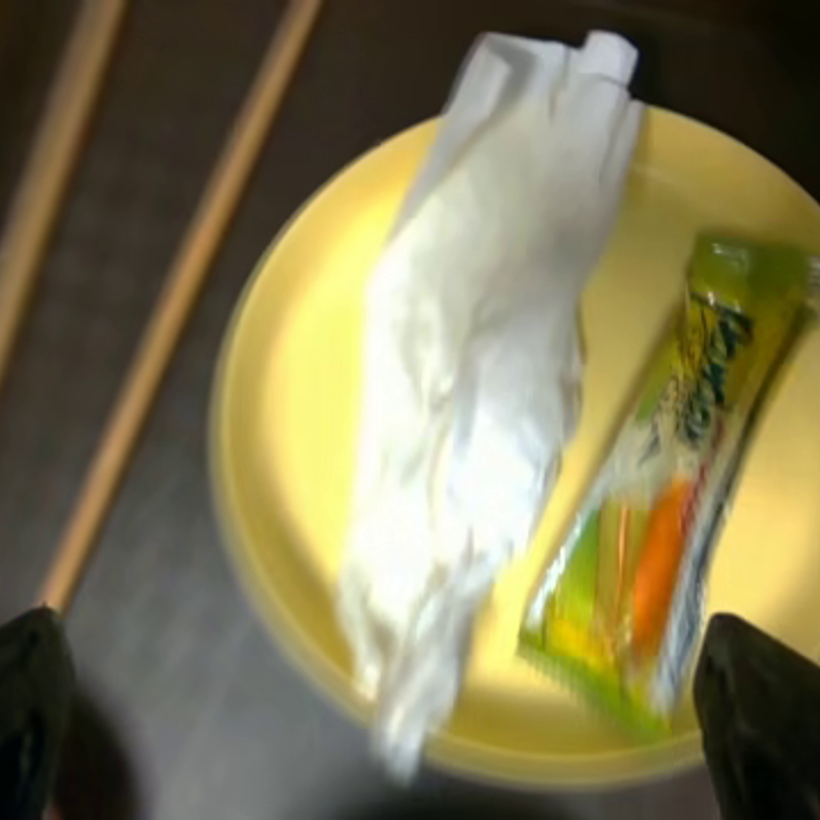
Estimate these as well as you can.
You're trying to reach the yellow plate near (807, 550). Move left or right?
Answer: Right, I think.
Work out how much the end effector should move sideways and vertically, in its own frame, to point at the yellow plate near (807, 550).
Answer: It's 120 millimeters right and 50 millimeters down in the gripper's frame.
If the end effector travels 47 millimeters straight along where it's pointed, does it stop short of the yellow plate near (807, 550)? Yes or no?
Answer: yes
